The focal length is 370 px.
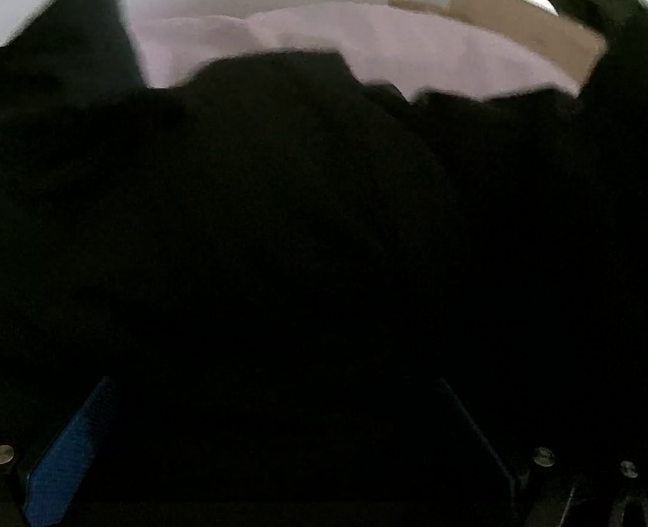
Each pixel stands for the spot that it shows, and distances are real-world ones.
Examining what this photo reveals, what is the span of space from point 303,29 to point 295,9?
52 millimetres

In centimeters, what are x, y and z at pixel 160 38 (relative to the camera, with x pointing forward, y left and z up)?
(21.0, 11.3, 16.7)

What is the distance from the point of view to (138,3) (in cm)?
25.1

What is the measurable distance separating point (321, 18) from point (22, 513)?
0.290 metres

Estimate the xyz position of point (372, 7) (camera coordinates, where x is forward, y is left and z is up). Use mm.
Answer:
(225, -44, 191)

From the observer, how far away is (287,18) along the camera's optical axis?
0.736 feet

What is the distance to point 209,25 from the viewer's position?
225 millimetres

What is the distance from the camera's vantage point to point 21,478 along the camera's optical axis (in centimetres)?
4.4

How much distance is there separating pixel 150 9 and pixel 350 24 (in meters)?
0.210

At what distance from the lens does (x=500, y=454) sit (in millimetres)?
66

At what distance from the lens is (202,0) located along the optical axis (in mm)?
279

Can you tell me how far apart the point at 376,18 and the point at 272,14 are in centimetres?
8.2

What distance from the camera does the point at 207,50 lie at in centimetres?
20.2

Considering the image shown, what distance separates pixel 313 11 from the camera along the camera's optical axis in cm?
23.2

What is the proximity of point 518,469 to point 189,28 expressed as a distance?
30.7 cm

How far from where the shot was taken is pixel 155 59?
19.2 centimetres

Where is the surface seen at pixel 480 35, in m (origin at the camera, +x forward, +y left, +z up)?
(0.185, -0.105, 0.142)
